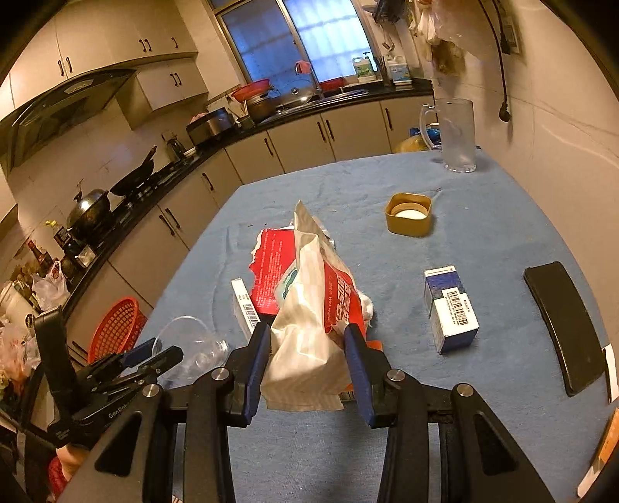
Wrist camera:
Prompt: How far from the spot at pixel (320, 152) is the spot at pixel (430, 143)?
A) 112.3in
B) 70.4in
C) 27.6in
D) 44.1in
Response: D

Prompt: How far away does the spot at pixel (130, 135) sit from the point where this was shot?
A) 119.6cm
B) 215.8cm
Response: A

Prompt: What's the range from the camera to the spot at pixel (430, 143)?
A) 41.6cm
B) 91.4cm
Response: A

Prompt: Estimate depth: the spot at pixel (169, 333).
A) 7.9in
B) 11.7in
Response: B

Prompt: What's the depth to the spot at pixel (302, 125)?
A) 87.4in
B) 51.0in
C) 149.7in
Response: B

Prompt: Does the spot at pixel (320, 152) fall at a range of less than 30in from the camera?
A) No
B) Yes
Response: A

